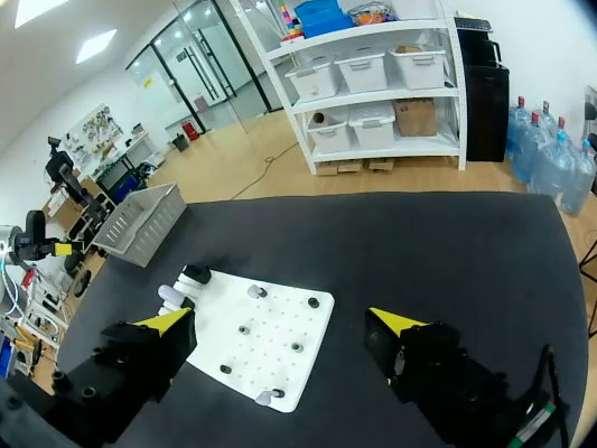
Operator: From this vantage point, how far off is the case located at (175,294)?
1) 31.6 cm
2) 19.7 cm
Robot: 1)
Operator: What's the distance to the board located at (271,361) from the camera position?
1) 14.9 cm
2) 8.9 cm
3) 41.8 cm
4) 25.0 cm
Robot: 4)
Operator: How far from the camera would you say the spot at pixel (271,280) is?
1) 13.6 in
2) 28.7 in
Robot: 1)
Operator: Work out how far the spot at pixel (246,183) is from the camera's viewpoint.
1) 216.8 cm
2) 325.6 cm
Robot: 1)
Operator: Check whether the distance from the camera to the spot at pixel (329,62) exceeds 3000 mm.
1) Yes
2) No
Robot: 2)
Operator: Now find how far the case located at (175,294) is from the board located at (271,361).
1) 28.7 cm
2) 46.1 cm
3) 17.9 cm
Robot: 3)
